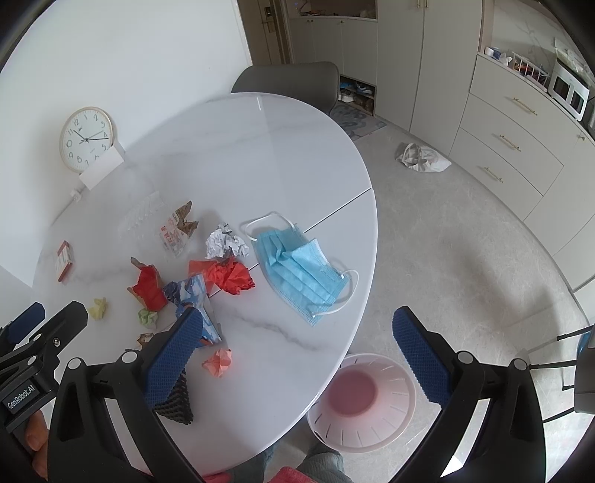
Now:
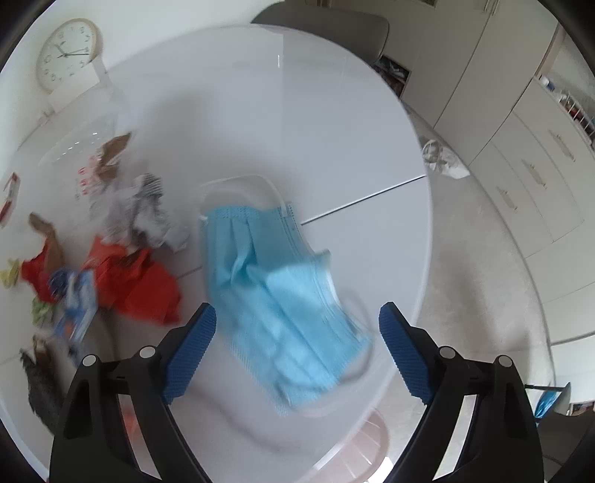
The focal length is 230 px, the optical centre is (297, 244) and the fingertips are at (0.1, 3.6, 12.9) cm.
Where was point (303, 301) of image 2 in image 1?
[310, 263]
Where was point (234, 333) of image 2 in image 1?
[281, 285]
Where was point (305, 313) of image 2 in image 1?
[312, 268]
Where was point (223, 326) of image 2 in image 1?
[276, 283]
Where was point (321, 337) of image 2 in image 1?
[323, 278]
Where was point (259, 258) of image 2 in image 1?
[286, 248]
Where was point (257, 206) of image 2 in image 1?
[279, 229]
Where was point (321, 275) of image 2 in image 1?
[316, 250]
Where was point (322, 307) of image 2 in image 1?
[321, 266]
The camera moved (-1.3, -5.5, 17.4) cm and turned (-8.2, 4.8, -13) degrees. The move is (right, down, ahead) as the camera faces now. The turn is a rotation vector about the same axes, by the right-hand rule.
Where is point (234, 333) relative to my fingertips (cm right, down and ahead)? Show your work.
In image 1: (281, 285)
Lens distortion: too large to triangulate
Depth ≈ 13.5 cm
Right of the camera ≈ -4.0 cm
Down from the camera ≈ 5.7 cm
Offset = (right, down, depth) - fingertips = (-4.0, 5.7, 13.5) - (0.1, 3.6, 12.9) = (-4.1, 2.1, 0.6) cm
Between the fingers? no
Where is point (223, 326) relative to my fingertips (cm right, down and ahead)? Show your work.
In image 1: (276, 283)
Lens distortion: small
Without the rotation = (276, 283) rotated by (8.2, -4.8, 13) degrees = (252, 242)
Disparity in y = 242 - 326 = -84 px
Pixels from centre = 242 - 244 = -2 px
Depth = (focal length × move down - pixels from centre × move ahead) / disparity = (230 × (-5.5) - (-2) × 17.4) / (-84) = (-1265 - (-34.8)) / (-84) = -1230.2 / (-84) = 14.6 cm
Right of the camera ≈ -5.1 cm
Down from the camera ≈ 5.6 cm
Offset = (right, down, depth) - fingertips = (-5.1, 5.6, 14.6) - (0.1, 3.6, 12.9) = (-5.2, 2.0, 1.7) cm
Between the fingers? no
